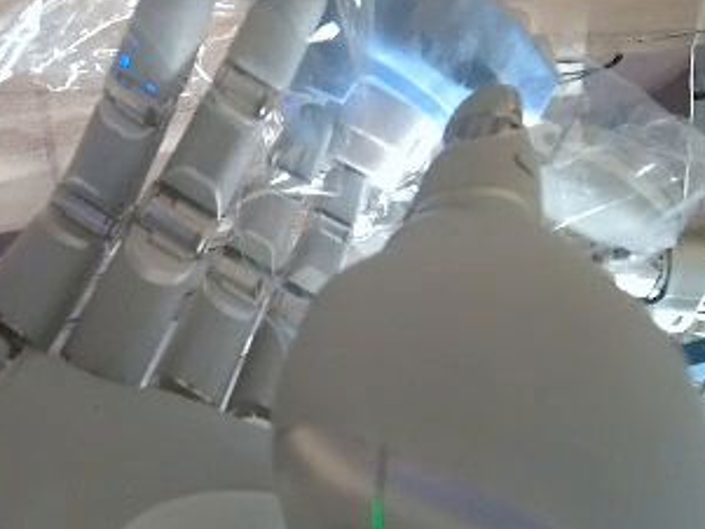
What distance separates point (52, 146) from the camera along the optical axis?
55.1 cm

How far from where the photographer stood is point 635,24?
1.654 feet

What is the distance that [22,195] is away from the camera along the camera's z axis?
538 millimetres

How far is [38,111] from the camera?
0.537 metres

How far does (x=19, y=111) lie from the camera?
0.525m

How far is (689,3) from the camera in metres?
0.405

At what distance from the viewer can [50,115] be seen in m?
0.545
